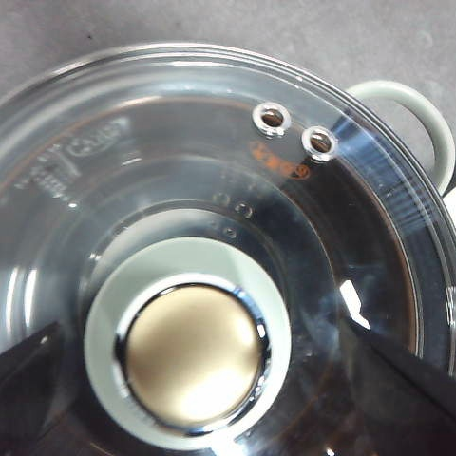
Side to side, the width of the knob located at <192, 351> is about 4cm.
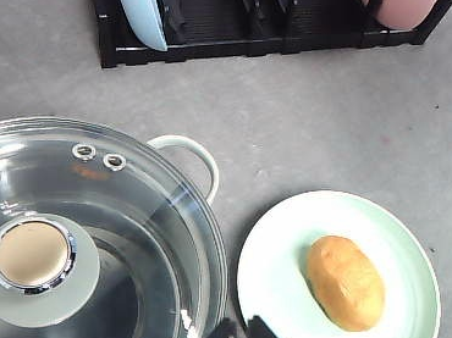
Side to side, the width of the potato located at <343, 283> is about 7cm.
